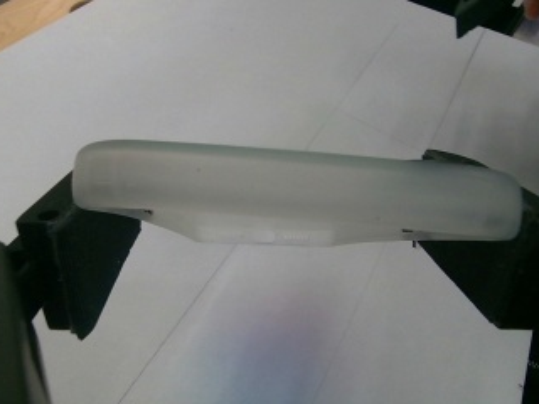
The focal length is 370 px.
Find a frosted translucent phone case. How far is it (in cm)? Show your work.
Location: (226, 194)
Edge pixels: (74, 184), (520, 212)
Size in the image = sqrt((520 - 74)^2 + (212 - 184)^2) = 447 px
True size ≈ 8.3 cm
Depth = focal length * true size / size in the image = 370 * 8.3 / 447 = 6.9 cm
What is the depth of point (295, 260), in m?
0.258
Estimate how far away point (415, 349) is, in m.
0.232
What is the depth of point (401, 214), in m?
0.066
